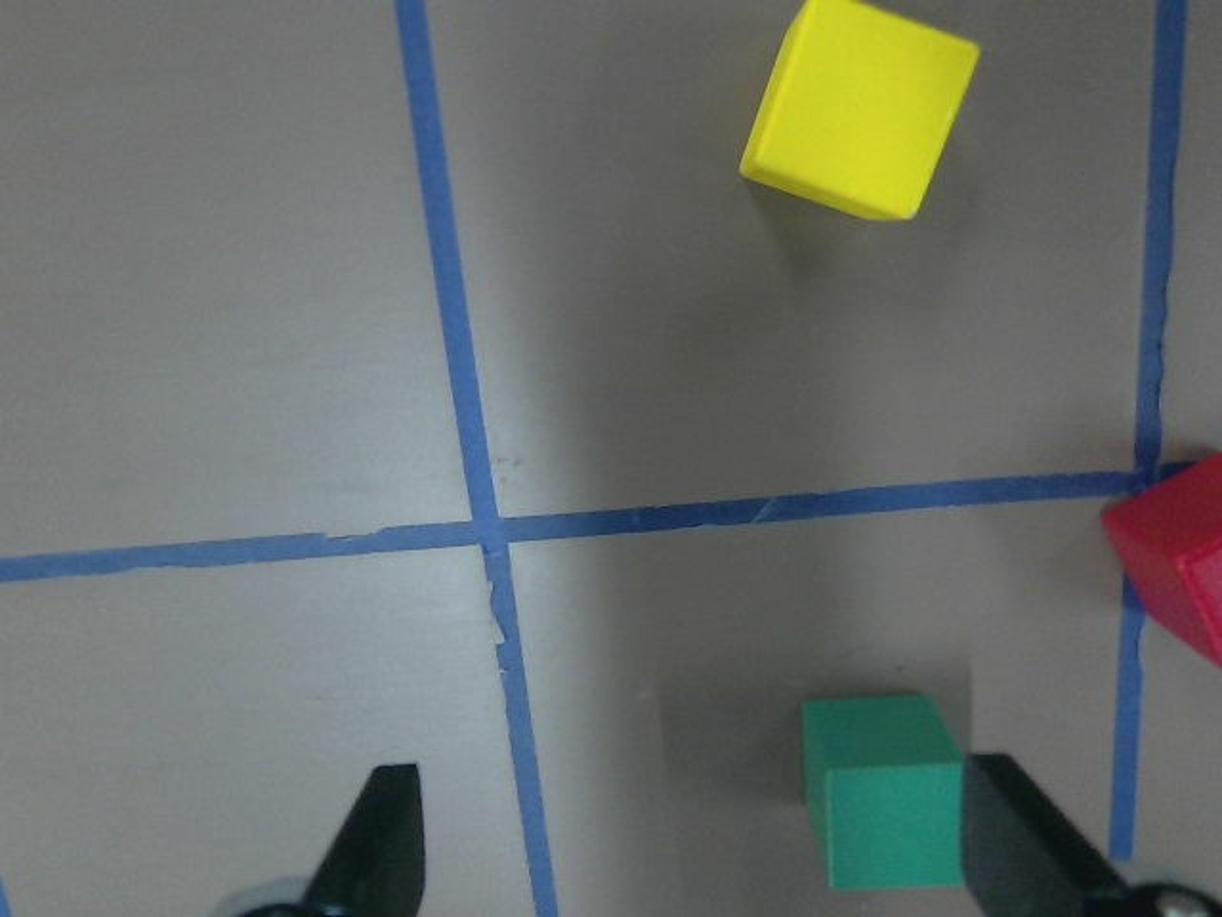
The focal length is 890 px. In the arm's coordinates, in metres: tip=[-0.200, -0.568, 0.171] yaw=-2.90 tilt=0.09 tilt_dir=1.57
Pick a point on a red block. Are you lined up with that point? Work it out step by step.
Red block: pixel (1165, 530)
Going straight down, the gripper lands at: (662, 519)
Error right in the image ≈ 0.168 m
Error up in the image ≈ 0.003 m
Image right, in the arm's axes = (cos(yaw), sin(yaw)) = (cos(-2.90), sin(-2.90)) = (-0.971, -0.239)
Image up, in the arm's axes = (-sin(yaw), cos(yaw)) = (0.239, -0.971)
Move = error right × image right + error up × image up = 0.168 × (-0.971, -0.239) + 0.003 × (0.239, -0.971) = (-0.162, -0.043) m
Target = tip + move = (-0.200, -0.568) + (-0.162, -0.043) = (-0.362, -0.611) m
Length of the move = √((-0.162)² + (-0.043)²) = 0.168 m
Lined up (within 0.02 m)? 0.168 ≥ 0.02, so no
